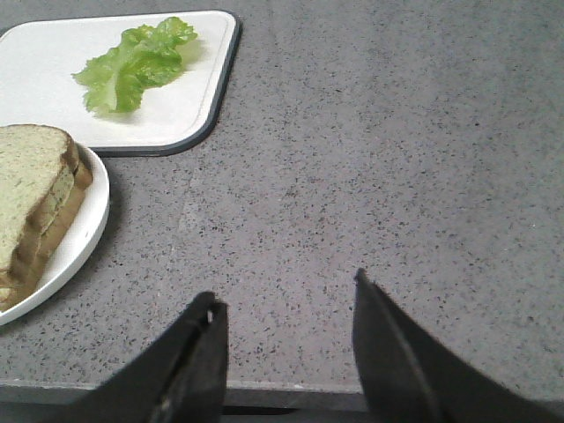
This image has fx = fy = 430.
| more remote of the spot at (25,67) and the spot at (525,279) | The spot at (25,67). |
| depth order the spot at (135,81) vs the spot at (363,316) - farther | The spot at (135,81). |
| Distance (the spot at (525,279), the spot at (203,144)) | 0.268 m. |
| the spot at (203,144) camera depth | 0.387 m. |
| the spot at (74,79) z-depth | 0.467 m. |
